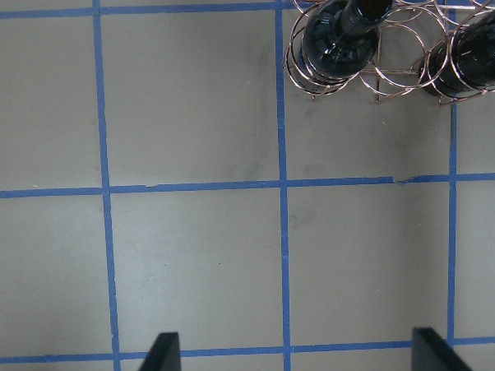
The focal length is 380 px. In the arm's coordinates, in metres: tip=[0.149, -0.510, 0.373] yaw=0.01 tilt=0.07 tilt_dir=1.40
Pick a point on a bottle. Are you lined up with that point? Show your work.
Bottle: pixel (340, 34)
Where the gripper would land: (271, 231)
Gap right in the image: about 0.059 m
Gap up in the image: about 0.194 m
Image right, in the arm's axes = (cos(yaw), sin(yaw)) = (cos(0.01), sin(0.01)) = (1.000, 0.010)
Image up, in the arm's axes = (-sin(yaw), cos(yaw)) = (-0.010, 1.000)
Move = gap right * image right + gap up * image up = 0.059 * (1.000, 0.010) + 0.194 * (-0.010, 1.000) = (0.057, 0.195) m
Target = tip + move = (0.149, -0.510) + (0.057, 0.195) = (0.206, -0.315) m
Distance to move = sqrt(0.057^2 + 0.195^2) = 0.203 m
Lined up (within 0.02 m)? 0.203 >= 0.02, so no
